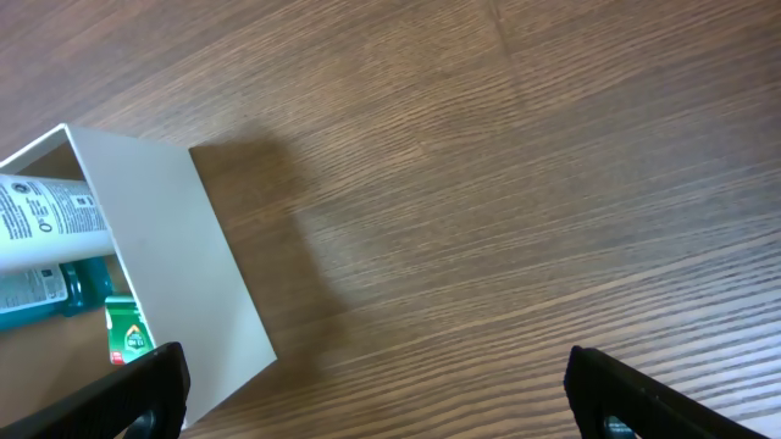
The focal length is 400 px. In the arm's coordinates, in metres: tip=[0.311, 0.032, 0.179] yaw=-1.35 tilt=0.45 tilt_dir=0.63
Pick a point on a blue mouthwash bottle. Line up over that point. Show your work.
Blue mouthwash bottle: at (66, 288)
Spot straight below the gripper: (438, 262)
Gap right in the image ≈ -0.278 m
Gap up in the image ≈ -0.025 m
Image right, in the arm's axes = (cos(yaw), sin(yaw)) = (cos(-1.35), sin(-1.35)) = (0.219, -0.976)
Image up, in the arm's axes = (-sin(yaw), cos(yaw)) = (0.976, 0.219)
Move = gap right · image right + gap up · image up = -0.278 · (0.219, -0.976) + (-0.025) · (0.976, 0.219) = (-0.085, 0.266) m
Target = tip + move = (0.311, 0.032) + (-0.085, 0.266) = (0.226, 0.298) m
Length of the move = √((-0.085)² + 0.266²) = 0.279 m
Lined up to begin with (within 0.02 m)? 0.279 ≥ 0.02, so no
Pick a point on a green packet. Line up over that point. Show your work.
Green packet: at (128, 334)
Spot straight below the gripper: (438, 262)
Gap right in the image ≈ -0.235 m
Gap up in the image ≈ -0.061 m
Image right, in the arm's axes = (cos(yaw), sin(yaw)) = (cos(-1.35), sin(-1.35)) = (0.219, -0.976)
Image up, in the arm's axes = (-sin(yaw), cos(yaw)) = (0.976, 0.219)
Move = gap right · image right + gap up · image up = -0.235 · (0.219, -0.976) + (-0.061) · (0.976, 0.219) = (-0.111, 0.216) m
Target = tip + move = (0.311, 0.032) + (-0.111, 0.216) = (0.200, 0.248) m
Length of the move = √((-0.111)² + 0.216²) = 0.243 m
Lined up to begin with (within 0.02 m)? 0.243 ≥ 0.02, so no
